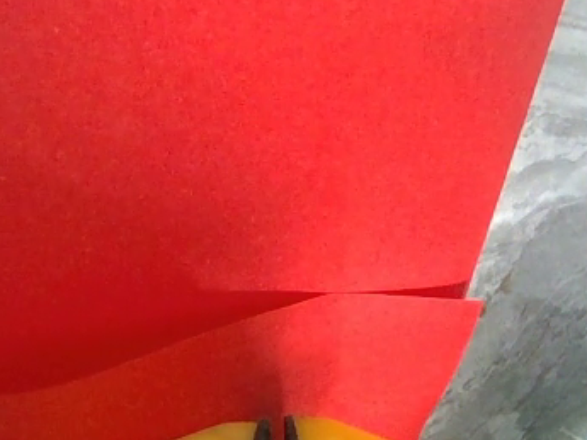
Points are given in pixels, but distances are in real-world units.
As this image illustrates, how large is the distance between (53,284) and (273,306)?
1.21 inches

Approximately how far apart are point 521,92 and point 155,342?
0.071 metres

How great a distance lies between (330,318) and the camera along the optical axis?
9.5cm

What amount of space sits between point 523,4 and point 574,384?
9.7cm

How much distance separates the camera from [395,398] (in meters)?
0.112

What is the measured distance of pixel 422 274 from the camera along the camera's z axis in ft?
0.354

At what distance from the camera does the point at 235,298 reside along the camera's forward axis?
0.084 m

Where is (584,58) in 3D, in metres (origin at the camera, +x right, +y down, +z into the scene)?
(0.051, -0.029, 0.119)

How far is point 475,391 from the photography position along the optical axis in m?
0.130

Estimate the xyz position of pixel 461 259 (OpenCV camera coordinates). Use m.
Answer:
(0.028, 0.007, 0.114)

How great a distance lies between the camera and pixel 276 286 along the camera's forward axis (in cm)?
8.8

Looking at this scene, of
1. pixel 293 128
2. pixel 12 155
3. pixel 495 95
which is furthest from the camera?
pixel 495 95

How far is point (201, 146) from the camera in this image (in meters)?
0.074

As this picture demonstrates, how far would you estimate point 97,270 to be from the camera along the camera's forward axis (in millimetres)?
70

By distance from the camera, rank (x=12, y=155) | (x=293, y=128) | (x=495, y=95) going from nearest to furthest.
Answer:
(x=12, y=155)
(x=293, y=128)
(x=495, y=95)

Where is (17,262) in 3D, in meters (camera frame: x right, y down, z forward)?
(-0.027, 0.004, 0.064)

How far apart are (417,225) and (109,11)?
5.9 centimetres

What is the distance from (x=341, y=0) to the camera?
80 mm

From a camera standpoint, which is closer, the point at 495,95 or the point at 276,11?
the point at 276,11

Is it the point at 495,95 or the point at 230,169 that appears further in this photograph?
the point at 495,95

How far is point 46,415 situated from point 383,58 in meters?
0.060

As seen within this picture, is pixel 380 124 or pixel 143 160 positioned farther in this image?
pixel 380 124
